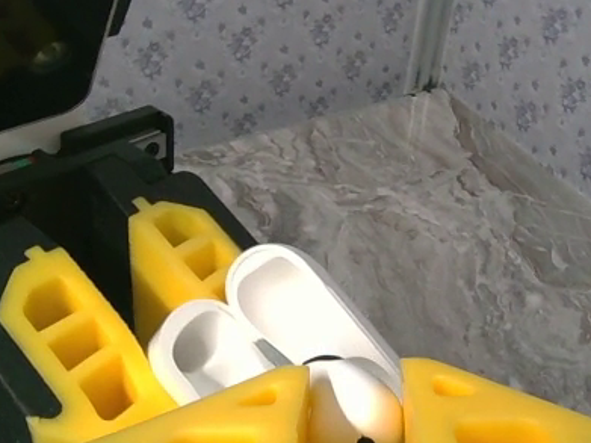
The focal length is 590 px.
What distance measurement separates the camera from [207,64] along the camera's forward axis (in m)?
0.733

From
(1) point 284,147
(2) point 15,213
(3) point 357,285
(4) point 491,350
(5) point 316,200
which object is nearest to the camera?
(2) point 15,213

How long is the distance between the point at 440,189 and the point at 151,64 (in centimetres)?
37.2

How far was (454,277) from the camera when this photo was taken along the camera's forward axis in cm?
58.7

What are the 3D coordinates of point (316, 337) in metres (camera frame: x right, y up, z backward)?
(0.005, -0.024, -0.127)

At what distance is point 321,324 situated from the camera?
0.416 ft

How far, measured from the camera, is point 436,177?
70.3 centimetres

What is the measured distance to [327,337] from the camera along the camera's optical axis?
126 millimetres

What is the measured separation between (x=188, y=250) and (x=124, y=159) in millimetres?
39

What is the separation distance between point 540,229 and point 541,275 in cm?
7.3

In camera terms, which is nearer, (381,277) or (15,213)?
(15,213)

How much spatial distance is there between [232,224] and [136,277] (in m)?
0.028

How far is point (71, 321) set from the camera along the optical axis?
13.2 centimetres

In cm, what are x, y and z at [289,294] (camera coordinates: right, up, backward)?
(-0.1, -1.6, -13.2)

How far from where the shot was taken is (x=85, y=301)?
0.447 ft

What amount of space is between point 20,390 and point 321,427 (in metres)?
0.063

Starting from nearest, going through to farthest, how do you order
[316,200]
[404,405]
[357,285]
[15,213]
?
[404,405] → [15,213] → [357,285] → [316,200]

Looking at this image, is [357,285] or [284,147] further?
[284,147]

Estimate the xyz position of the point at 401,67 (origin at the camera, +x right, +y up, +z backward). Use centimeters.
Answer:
(16.3, 23.7, -88.4)

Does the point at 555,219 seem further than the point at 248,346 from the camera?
Yes

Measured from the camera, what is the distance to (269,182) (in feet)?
2.252

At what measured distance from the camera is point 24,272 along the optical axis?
5.38 inches

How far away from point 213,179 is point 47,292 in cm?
55.6
